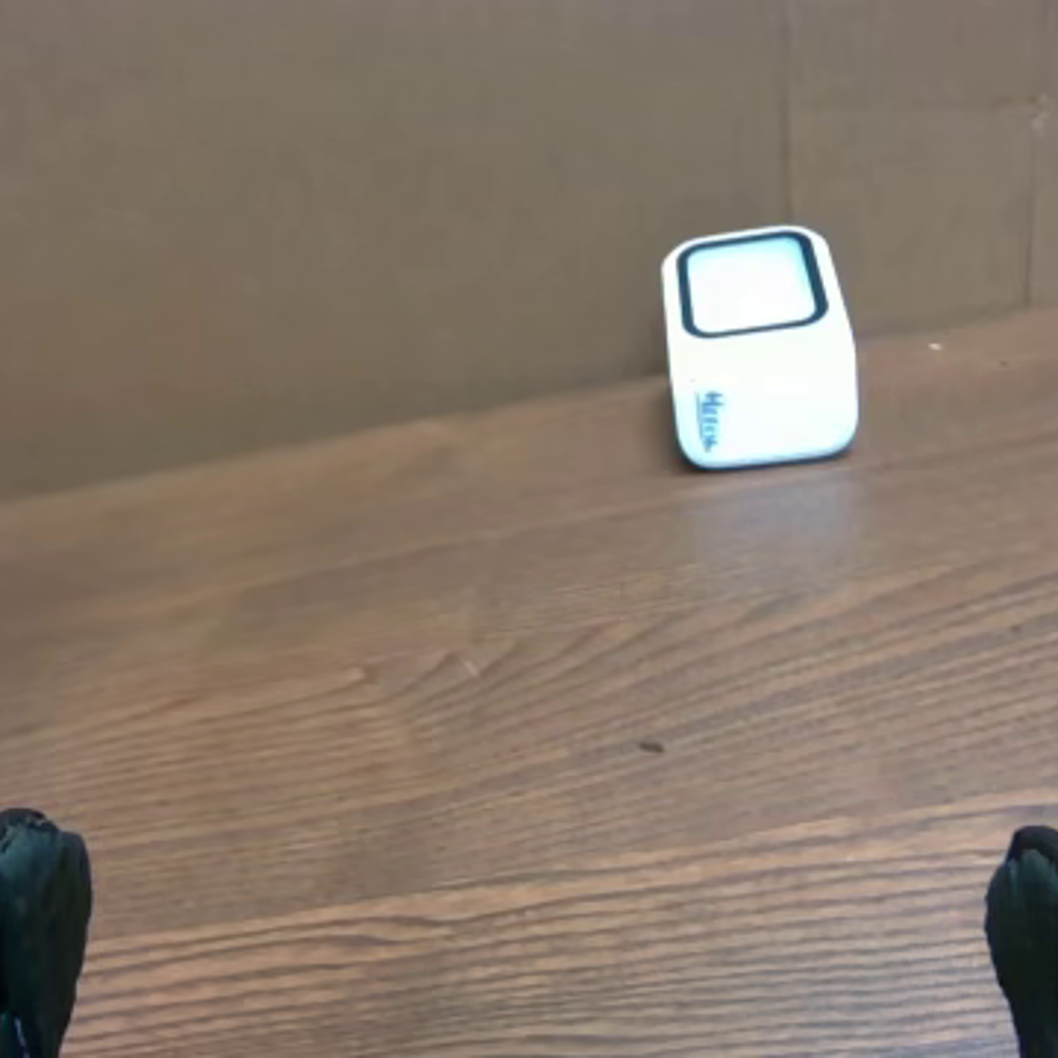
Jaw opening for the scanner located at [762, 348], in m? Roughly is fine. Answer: 0.09 meters wide.
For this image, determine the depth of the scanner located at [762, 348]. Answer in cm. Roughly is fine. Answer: Roughly 47 centimeters.
